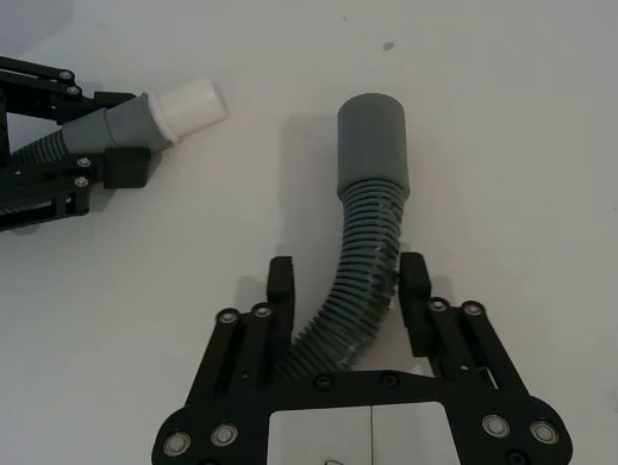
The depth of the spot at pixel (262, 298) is 16.6 centimetres.
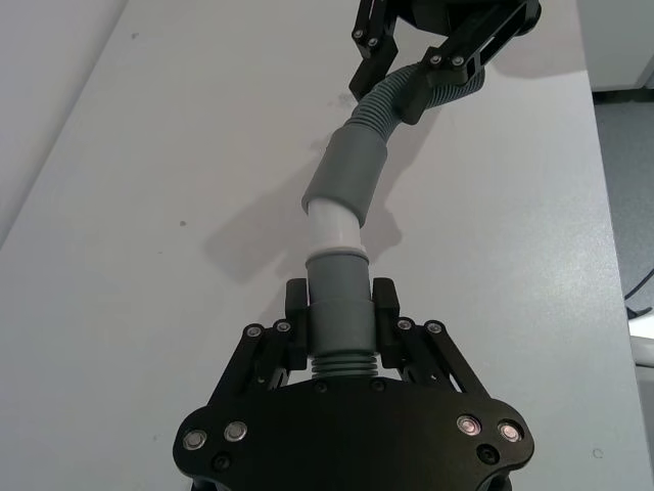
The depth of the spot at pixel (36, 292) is 26.8 centimetres.
